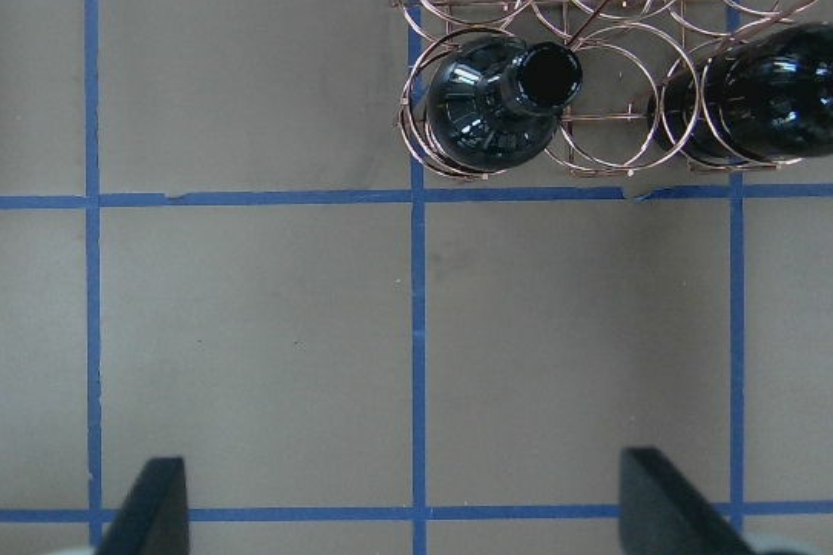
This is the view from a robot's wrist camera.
### Can you see if the glossy black wine bottle at (500,91) is left of the fingertips?
no

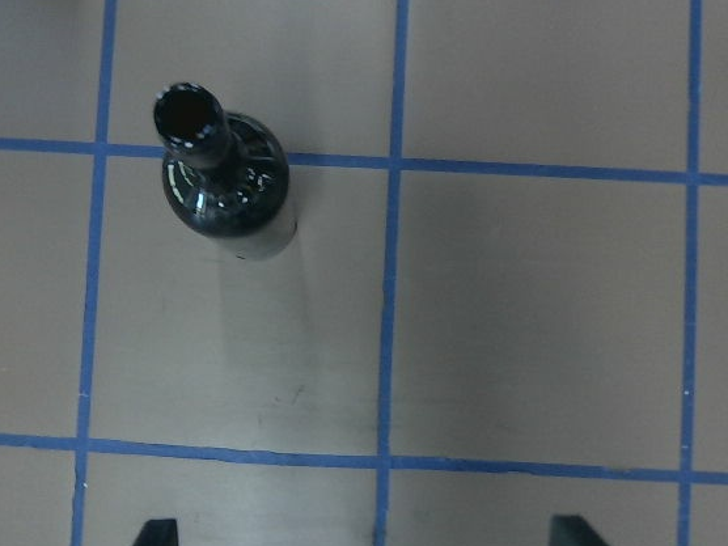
### Can you see if the glossy black wine bottle at (225,166) is left of the fingertips?
yes

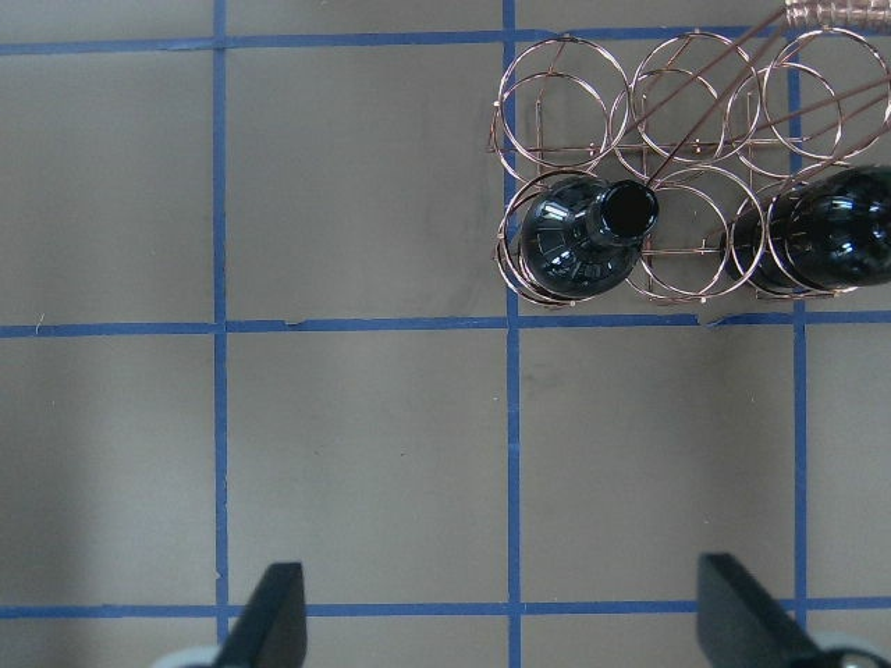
### Can you see if the glossy black wine bottle at (586,226) is left of the fingertips?
no

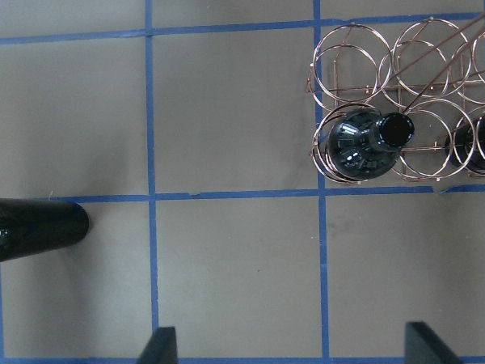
### Can you see if the glossy black wine bottle at (35,226) is left of the fingertips?
yes

